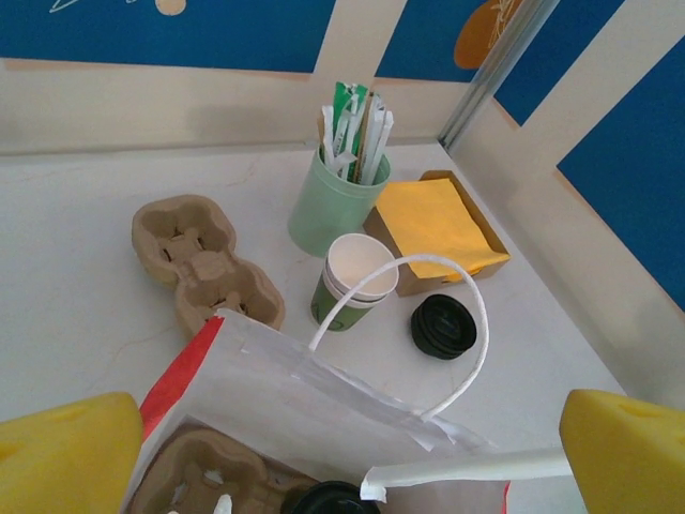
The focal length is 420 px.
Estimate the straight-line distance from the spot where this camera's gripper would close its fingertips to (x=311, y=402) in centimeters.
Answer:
23.0

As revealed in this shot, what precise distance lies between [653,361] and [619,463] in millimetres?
810

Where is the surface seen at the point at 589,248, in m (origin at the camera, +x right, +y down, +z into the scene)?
(0.456, -0.014, 0.774)

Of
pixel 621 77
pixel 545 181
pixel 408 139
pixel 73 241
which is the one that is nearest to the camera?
pixel 73 241

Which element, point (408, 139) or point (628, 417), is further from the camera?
point (408, 139)

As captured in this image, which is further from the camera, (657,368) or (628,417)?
(657,368)

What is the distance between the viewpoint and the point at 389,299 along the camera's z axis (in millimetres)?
638

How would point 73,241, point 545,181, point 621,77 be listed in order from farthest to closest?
point 545,181, point 621,77, point 73,241

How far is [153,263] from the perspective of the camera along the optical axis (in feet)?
1.50

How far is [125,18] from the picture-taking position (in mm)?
508

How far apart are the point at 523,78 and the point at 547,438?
0.66m

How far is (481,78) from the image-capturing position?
34.46 inches

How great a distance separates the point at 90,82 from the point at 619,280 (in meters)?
0.89

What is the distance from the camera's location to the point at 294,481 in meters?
0.41

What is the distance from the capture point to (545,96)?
2.620 feet

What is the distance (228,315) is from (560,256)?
2.490 ft

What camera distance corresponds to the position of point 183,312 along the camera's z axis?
17.04 inches

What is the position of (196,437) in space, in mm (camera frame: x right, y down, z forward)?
(-140, 173, 400)

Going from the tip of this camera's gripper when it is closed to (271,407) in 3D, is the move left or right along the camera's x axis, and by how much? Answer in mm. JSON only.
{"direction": "left", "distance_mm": 59}

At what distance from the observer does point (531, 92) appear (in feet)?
2.69

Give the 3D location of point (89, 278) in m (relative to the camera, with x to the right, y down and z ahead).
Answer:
(-0.303, 0.027, 0.499)

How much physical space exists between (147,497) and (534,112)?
868mm

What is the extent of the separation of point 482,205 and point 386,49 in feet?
1.17

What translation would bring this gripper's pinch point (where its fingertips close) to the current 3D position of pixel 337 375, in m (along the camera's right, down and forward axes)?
(-0.005, 0.039, 0.170)

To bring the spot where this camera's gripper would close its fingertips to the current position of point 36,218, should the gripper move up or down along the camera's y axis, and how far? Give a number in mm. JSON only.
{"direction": "up", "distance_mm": 82}

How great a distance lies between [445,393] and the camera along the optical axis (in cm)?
57.3

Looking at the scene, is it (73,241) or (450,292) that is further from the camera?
(450,292)
